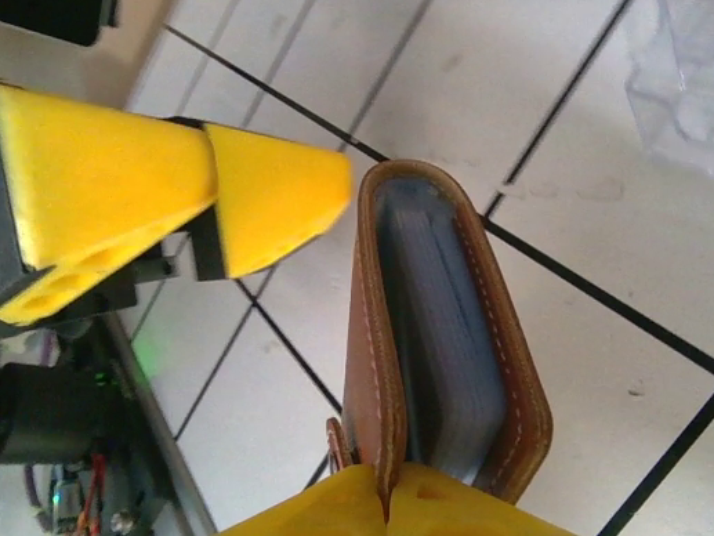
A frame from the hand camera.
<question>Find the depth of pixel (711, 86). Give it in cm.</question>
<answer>16.5 centimetres from the camera.</answer>
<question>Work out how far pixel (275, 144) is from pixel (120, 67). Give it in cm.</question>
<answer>Straight line: 43.6 centimetres.</answer>
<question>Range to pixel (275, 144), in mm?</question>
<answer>187 millimetres from the camera.</answer>
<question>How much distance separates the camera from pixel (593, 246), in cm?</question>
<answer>17.8 centimetres, roughly.</answer>
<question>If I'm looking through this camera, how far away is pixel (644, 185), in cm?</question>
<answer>Depth: 17.2 centimetres.</answer>
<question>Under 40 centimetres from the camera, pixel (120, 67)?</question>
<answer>no</answer>
